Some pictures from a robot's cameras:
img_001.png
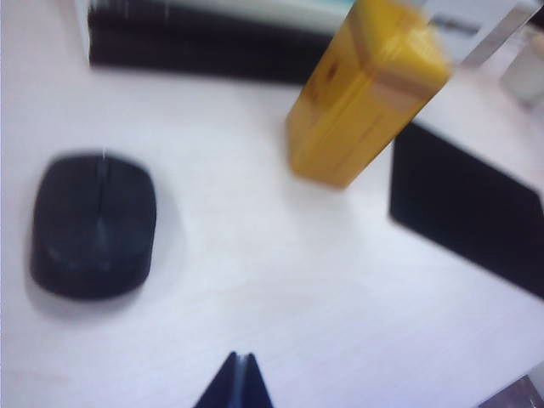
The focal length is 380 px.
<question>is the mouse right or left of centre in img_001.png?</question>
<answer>Left.</answer>
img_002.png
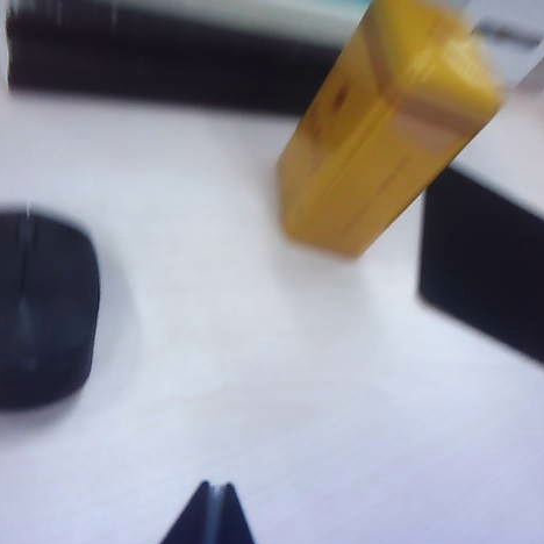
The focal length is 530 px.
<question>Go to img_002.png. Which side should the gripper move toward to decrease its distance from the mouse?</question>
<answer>Left.</answer>
